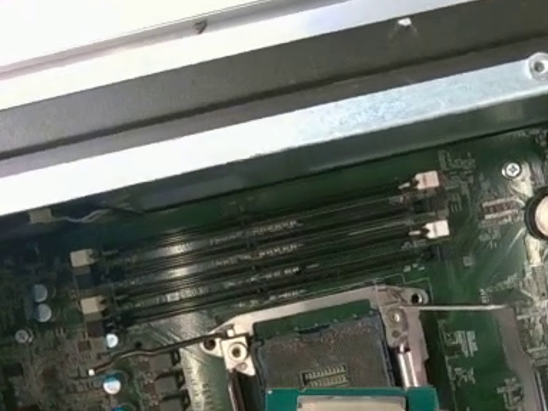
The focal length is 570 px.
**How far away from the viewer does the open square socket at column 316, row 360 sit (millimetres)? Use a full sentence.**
The open square socket at column 316, row 360 lies at roughly 247 mm from the camera.

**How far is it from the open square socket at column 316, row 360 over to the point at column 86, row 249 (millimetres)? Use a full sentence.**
The 3D distance between the open square socket at column 316, row 360 and the point at column 86, row 249 comes to 109 mm.

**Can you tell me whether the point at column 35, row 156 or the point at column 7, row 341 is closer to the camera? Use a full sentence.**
Comparing how far the point at column 35, row 156 and the point at column 7, row 341 are from the camera, the nearer is the point at column 35, row 156.

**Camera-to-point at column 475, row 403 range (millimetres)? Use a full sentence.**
The range from the camera to the point at column 475, row 403 is 243 mm.

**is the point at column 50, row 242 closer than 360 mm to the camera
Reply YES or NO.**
YES

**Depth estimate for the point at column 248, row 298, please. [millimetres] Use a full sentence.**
The distance from the camera to the point at column 248, row 298 comes out to 253 mm.

